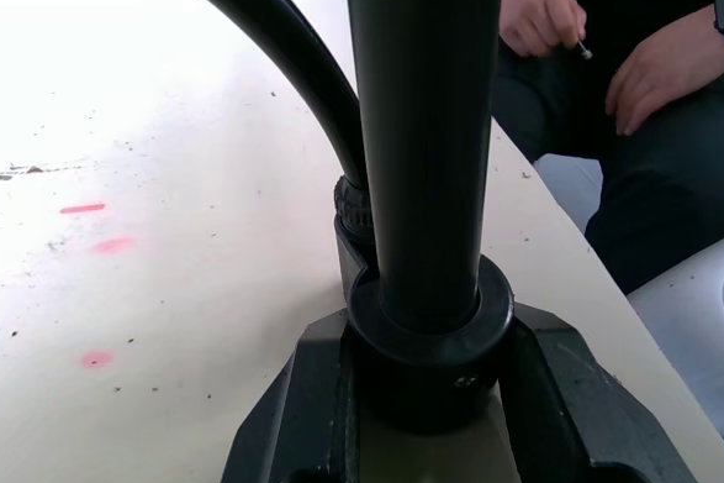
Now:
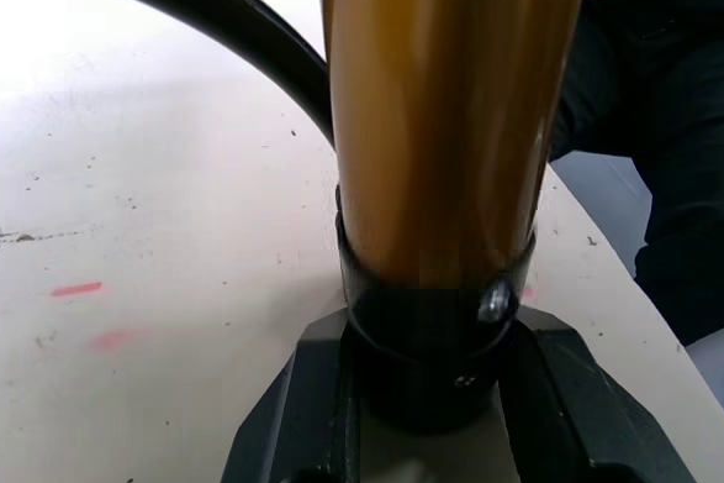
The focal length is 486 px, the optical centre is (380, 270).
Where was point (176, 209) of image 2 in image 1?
[169, 150]
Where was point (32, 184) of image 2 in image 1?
[39, 131]
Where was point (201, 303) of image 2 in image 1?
[191, 219]
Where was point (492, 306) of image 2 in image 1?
on the gripper
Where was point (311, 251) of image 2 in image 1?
[286, 183]
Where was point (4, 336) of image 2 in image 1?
[20, 241]
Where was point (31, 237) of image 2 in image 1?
[40, 170]
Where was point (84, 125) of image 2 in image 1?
[84, 85]
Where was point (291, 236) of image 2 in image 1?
[270, 172]
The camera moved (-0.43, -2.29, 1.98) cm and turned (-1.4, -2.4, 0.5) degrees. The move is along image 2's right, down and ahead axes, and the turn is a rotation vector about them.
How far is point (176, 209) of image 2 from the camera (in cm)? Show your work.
Same point in image 1: (169, 150)
Lens distortion: small
Corrected for the turn = (169, 150) rotated by (1.4, 2.4, -0.5) degrees = (190, 141)
Disparity in y = 141 − 209 = -68 px
Pixels from centre = 141 − 270 = -129 px
Depth = (focal length × move down − pixels from centre × move ahead) / disparity = (486 × (-2.29) − (-129) × 1.98) / (-68) = (-1112.94 − (-255.42)) / (-68) = -857.52 / (-68) = 12.6 cm
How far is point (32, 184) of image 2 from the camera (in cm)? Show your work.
Same point in image 1: (39, 131)
Lens distortion: small
Corrected for the turn = (39, 131) rotated by (1.4, 2.4, -0.5) degrees = (65, 125)
Disparity in y = 125 − 184 = -59 px
Pixels from centre = 125 − 270 = -145 px
Depth = (focal length × move down − pixels from centre × move ahead) / disparity = (486 × (-2.29) − (-145) × 1.98) / (-59) = (-1112.94 − (-287.1)) / (-59) = -825.84 / (-59) = 14.0 cm
